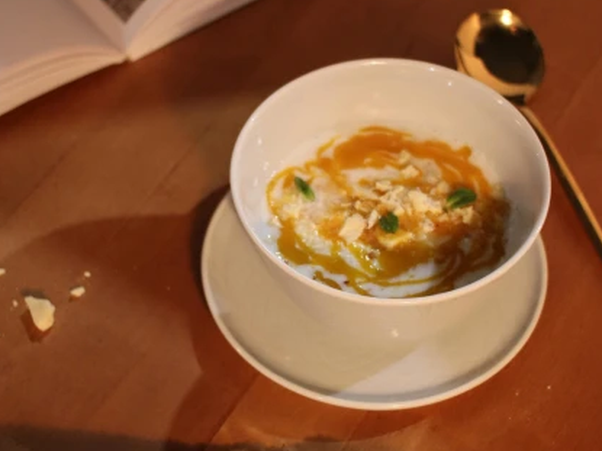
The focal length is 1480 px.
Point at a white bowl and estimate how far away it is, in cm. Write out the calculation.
Position in the image: (417, 116)
Edge pixels: (234, 163), (547, 186)
Size in the image = √((547 − 234)² + (186 − 163)²) = 314 px
Real size ≈ 12.5 cm
Distance from the camera = focal length × real size / size in the image = 1480 × 12.5 / 314 = 58.9 cm
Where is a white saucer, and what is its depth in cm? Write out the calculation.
Position in the image: (359, 360)
Edge pixels: (211, 311), (515, 354)
Size in the image = √((515 − 211)² + (354 − 311)²) = 307 px
Real size ≈ 11.8 cm
Distance from the camera = focal length × real size / size in the image = 1480 × 11.8 / 307 = 56.9 cm
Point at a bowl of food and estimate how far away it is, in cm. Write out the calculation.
Position in the image: (388, 195)
Edge pixels: (231, 180), (547, 206)
Size in the image = √((547 − 231)² + (206 − 180)²) = 317 px
Real size ≈ 12.5 cm
Distance from the camera = focal length × real size / size in the image = 1480 × 12.5 / 317 = 58.4 cm
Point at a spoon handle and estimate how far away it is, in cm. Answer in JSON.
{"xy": [589, 222], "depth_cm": 60.5}
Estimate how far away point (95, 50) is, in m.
0.66
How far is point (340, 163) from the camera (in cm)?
60.3
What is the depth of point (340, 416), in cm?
56.2
